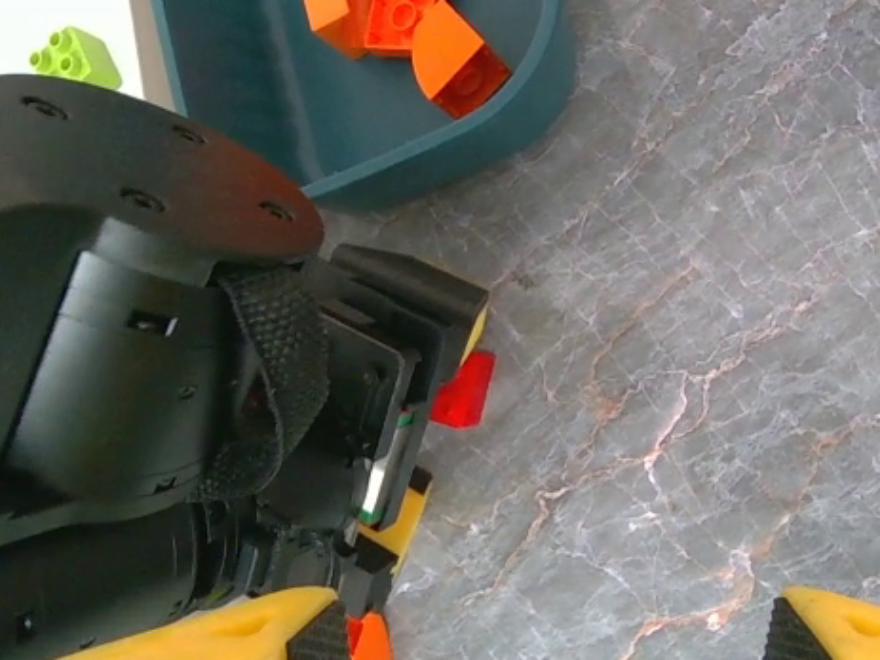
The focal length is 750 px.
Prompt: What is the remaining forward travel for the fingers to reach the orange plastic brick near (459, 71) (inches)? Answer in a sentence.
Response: Looking down the gripper's axis, the fingertips are behind the orange plastic brick near (459, 71) by 9.6 inches.

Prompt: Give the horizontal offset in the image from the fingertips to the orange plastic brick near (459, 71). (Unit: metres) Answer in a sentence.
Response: The lateral move that lines the hand up with the orange plastic brick near (459, 71) is 0.038 metres to the left.

